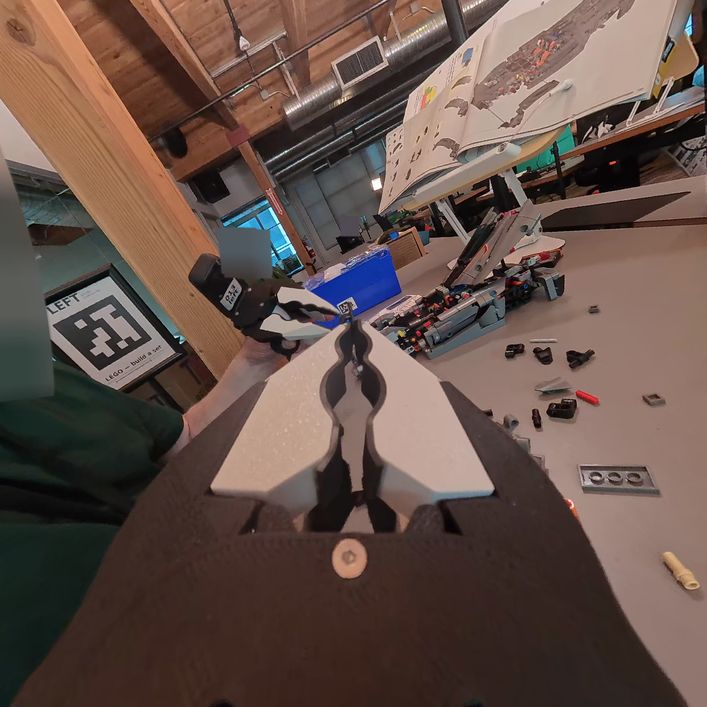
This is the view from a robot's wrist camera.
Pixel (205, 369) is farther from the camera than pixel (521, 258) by 279.9 centimetres.
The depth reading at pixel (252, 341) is 44.9 centimetres.
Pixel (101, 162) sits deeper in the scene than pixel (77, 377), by 32.4 centimetres.
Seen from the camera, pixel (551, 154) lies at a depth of 216.8 centimetres.
